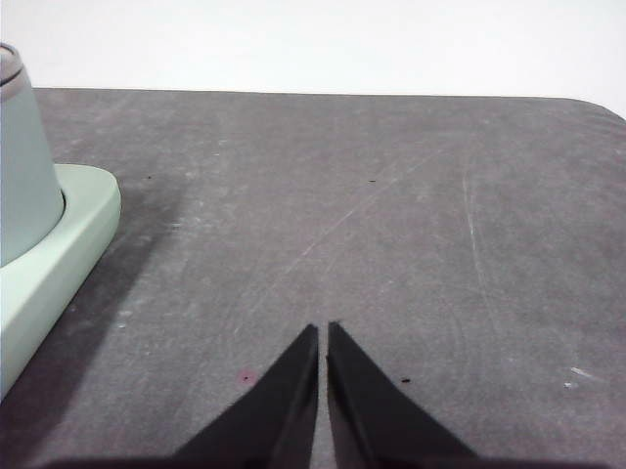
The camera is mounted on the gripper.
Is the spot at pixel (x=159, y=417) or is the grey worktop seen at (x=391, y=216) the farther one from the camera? grey worktop seen at (x=391, y=216)
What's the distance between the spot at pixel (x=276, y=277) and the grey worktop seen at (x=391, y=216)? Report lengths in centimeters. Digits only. 13.0
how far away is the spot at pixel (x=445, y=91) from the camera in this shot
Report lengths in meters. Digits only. 0.678
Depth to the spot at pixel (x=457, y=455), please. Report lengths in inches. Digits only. 2.6
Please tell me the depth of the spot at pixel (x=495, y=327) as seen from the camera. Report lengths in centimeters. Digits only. 28.9
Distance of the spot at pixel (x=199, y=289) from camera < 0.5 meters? Yes.
